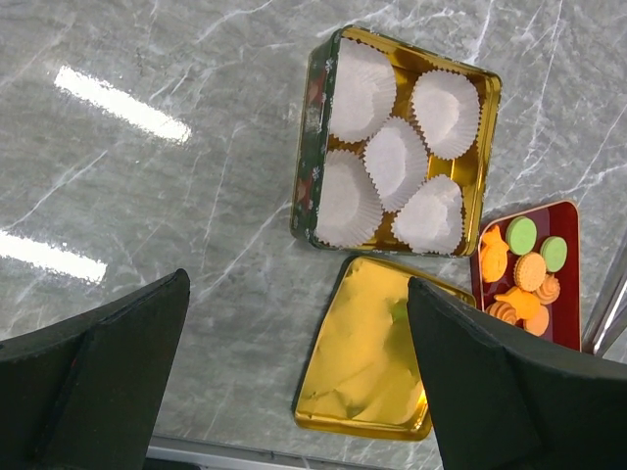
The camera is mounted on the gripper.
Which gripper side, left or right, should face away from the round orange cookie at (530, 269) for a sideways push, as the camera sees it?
left
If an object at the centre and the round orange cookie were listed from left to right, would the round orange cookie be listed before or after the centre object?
after
